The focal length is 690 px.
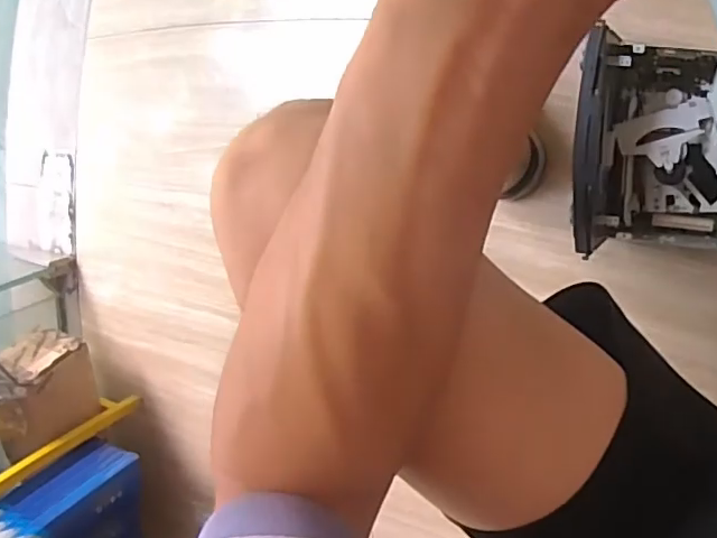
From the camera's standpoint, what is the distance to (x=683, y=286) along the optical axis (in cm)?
63.4

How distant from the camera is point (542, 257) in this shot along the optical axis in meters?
0.700

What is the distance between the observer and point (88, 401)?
1077 millimetres

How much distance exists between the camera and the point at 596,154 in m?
0.591

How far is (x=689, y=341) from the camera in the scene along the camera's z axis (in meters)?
0.648

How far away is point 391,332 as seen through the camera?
0.742ft

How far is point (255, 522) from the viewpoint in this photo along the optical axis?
25.0 cm

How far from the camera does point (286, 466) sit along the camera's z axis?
0.813ft

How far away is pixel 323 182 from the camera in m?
0.216
